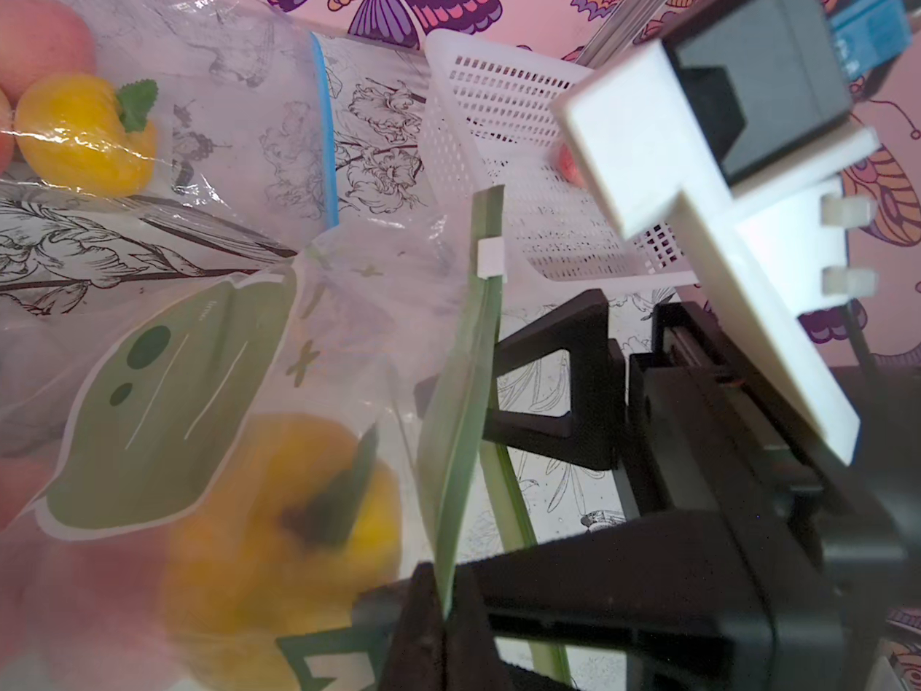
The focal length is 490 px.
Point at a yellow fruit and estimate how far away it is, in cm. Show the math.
Pixel: (82, 151)
Endpoints: (75, 190), (96, 77)
Apparent span = √((96 − 75)² + (190 − 77)²) = 115 px
Real span ≈ 6.5 cm
Depth = focal length × real span ÷ apparent span = 490 × 6.5 ÷ 115 = 27.7 cm
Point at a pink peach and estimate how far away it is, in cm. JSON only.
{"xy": [24, 36], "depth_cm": 29.4}
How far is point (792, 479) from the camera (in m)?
0.096
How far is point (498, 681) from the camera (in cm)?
6.6
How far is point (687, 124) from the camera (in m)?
0.089
